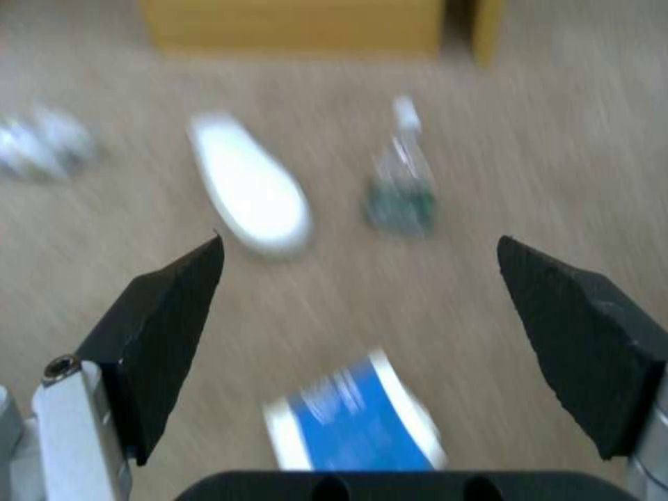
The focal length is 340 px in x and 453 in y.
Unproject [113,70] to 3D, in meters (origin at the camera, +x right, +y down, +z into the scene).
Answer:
(-0.413, -0.249, 0.623)

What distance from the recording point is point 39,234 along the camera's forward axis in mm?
422

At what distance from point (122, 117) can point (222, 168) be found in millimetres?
267

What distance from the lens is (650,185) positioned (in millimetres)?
385

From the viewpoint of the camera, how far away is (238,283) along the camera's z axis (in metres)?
0.361

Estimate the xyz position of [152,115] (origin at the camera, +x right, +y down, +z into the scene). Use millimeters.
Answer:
(-292, -159, 535)

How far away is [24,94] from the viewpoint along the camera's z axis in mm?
601

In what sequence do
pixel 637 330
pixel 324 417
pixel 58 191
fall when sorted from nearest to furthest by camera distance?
pixel 637 330 < pixel 324 417 < pixel 58 191

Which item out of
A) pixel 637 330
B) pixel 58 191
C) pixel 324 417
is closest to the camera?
pixel 637 330

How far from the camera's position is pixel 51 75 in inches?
24.78

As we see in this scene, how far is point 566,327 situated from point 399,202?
11.96 inches

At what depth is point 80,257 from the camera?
397 millimetres

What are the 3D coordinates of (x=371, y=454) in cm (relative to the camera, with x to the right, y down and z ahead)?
(2.8, 12.0, 26.1)

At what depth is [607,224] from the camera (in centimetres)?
36.3

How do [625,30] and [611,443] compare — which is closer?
[611,443]

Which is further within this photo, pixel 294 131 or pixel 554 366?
pixel 294 131

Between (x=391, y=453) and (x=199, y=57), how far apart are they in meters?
0.602

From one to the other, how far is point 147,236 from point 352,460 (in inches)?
12.24

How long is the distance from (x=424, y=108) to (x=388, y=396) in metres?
0.332

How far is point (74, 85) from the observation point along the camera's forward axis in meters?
0.604

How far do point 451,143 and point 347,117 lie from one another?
0.148 meters

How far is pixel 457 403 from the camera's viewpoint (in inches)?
11.07

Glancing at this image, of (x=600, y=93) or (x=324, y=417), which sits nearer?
(x=324, y=417)
